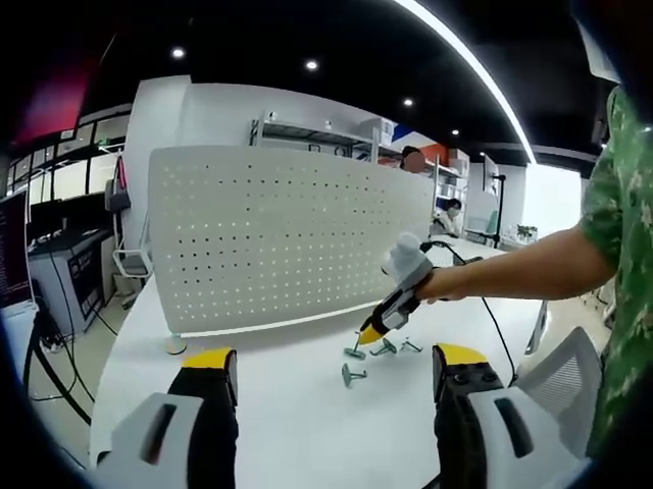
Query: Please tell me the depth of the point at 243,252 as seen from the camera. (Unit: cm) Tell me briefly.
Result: In camera coordinates, the point at 243,252 has a depth of 38 centimetres.
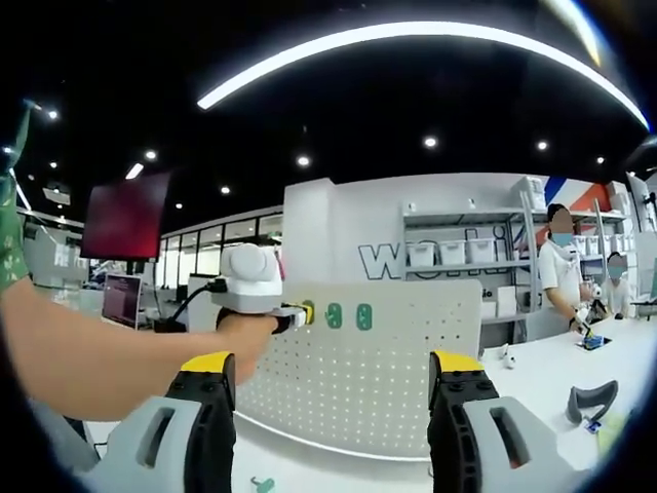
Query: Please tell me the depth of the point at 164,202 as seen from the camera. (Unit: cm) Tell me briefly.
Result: In camera coordinates, the point at 164,202 has a depth of 61 centimetres.
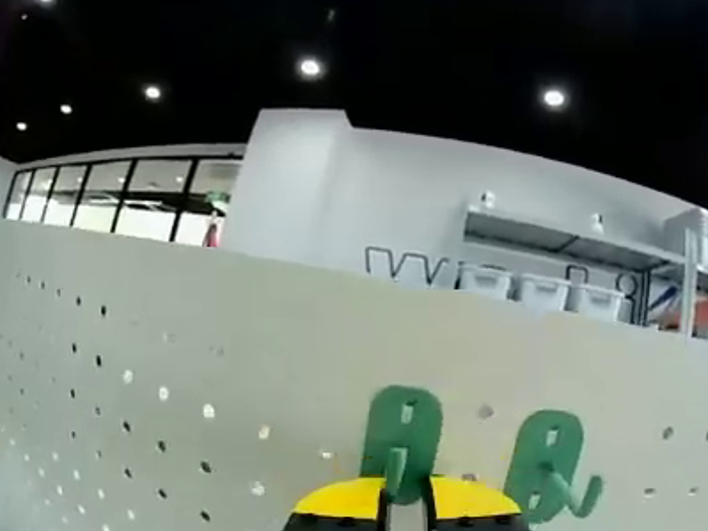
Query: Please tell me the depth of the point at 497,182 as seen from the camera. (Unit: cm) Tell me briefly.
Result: In camera coordinates, the point at 497,182 has a depth of 259 centimetres.
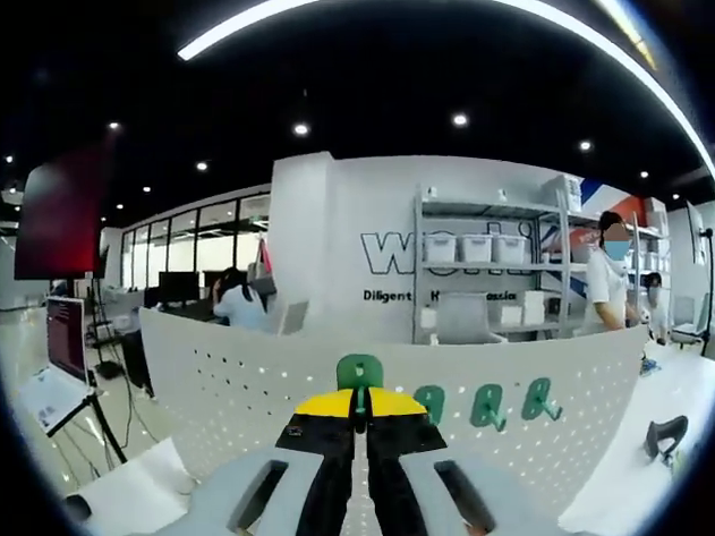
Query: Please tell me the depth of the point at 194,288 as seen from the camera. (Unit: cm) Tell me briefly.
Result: In camera coordinates, the point at 194,288 has a depth of 232 centimetres.
